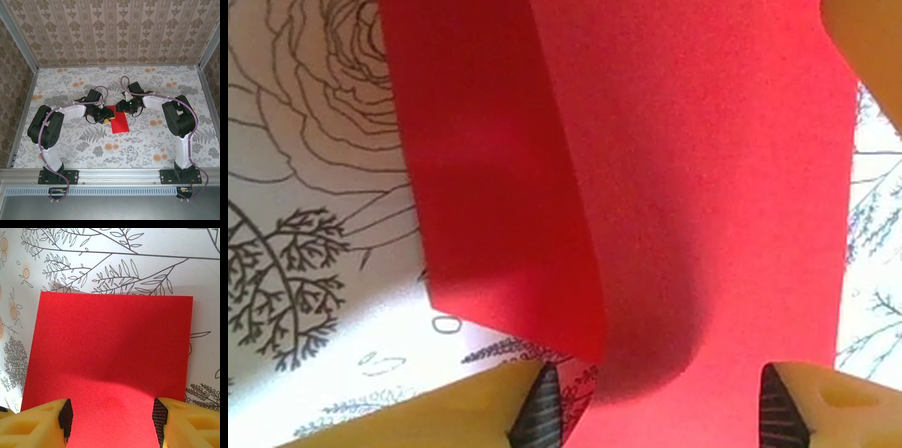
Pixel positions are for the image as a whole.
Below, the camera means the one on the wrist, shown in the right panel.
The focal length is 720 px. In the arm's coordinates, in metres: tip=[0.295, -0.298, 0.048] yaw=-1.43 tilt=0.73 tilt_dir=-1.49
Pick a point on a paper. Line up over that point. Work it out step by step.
Paper: pixel (678, 21)
Spot straight below the gripper: (553, 300)
Gap right in the image: about 0.028 m
Gap up in the image: about 0.038 m
Image right, in the arm's axes = (cos(yaw), sin(yaw)) = (cos(-1.43), sin(-1.43)) = (0.140, -0.990)
Image up, in the arm's axes = (-sin(yaw), cos(yaw)) = (0.990, 0.140)
Move = gap right * image right + gap up * image up = 0.028 * (0.140, -0.990) + 0.038 * (0.990, 0.140) = (0.042, -0.022) m
Goal = tip + move = (0.295, -0.298) + (0.042, -0.022) = (0.337, -0.320) m
Length of the move = sqrt(0.042^2 + (-0.022)^2) = 0.047 m
Lined up before moving (within 0.02 m)? 0.047 >= 0.02, so no
